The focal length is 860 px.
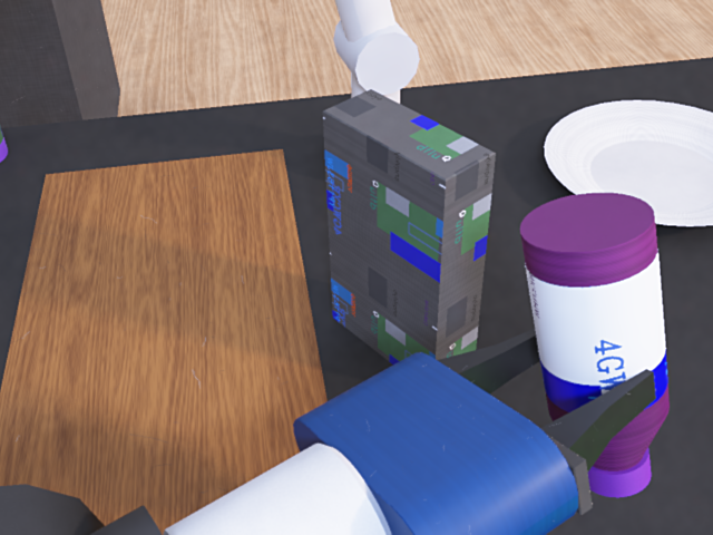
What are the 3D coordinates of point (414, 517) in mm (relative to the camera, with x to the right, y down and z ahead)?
(19, 80, 277)

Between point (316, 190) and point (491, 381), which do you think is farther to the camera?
point (316, 190)

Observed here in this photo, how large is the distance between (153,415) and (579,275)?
0.326 meters

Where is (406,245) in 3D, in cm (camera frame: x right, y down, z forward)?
(2.9, -1.3, 50.2)

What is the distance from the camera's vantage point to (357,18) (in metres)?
0.644

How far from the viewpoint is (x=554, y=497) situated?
29.1cm

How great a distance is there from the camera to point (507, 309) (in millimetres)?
618

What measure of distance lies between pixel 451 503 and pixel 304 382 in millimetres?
293

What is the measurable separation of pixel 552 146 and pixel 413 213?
304 millimetres

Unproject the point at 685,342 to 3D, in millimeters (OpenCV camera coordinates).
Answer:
(223, 51, 590)

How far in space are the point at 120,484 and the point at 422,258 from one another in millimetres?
224

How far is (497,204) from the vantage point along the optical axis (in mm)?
715

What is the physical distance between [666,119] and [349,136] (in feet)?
1.340

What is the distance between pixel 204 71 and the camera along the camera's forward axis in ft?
7.315

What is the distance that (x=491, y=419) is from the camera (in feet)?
1.012

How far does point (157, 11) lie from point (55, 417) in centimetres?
219.5

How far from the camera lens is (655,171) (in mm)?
740

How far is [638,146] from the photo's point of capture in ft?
2.525

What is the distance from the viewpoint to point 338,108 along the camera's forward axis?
1.660ft
